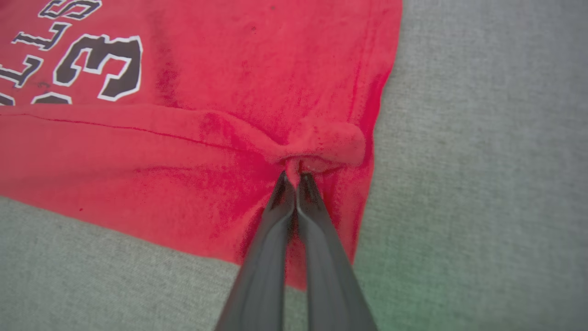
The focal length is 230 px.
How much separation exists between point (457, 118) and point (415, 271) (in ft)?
0.236

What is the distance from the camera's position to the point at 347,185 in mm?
101

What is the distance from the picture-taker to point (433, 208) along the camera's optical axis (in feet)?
0.310

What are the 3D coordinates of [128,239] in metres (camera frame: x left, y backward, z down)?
(0.082, -0.110, 0.038)

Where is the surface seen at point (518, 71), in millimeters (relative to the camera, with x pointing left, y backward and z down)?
(-115, -108, -47)

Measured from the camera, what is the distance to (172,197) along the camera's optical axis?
0.111m

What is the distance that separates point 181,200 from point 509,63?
0.589ft

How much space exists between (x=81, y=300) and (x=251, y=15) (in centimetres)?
18.2

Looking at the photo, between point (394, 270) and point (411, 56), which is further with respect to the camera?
point (411, 56)

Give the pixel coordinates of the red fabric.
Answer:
(321,147)

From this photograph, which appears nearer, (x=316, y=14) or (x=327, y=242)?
(x=327, y=242)

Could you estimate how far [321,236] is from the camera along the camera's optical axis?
0.222 feet

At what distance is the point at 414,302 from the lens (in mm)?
87

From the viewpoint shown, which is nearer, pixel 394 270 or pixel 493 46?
pixel 394 270

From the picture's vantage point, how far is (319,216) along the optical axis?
7.4 cm

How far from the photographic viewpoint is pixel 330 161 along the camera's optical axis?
0.100 meters

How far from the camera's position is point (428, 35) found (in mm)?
120

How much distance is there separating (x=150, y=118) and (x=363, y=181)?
0.374 feet
